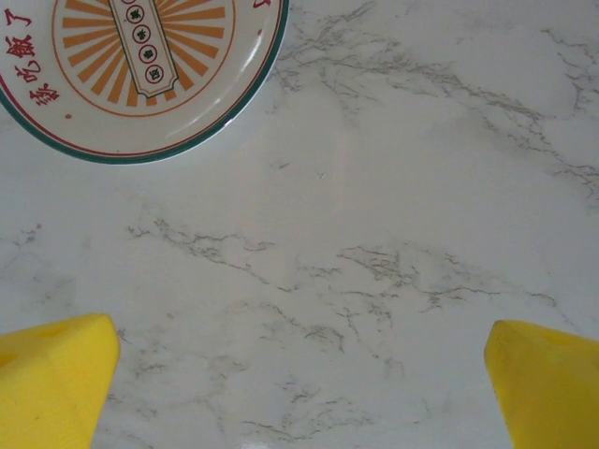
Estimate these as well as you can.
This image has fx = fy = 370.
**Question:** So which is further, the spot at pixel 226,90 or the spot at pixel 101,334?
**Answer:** spot at pixel 226,90

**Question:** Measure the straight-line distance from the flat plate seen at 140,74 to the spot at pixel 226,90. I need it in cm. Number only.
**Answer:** 5.9

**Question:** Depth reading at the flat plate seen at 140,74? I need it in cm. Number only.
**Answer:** 23.8

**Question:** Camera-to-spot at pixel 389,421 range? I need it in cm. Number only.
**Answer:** 22.4

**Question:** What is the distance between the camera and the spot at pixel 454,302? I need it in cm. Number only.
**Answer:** 22.2

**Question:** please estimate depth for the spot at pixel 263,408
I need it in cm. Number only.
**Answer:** 23.1

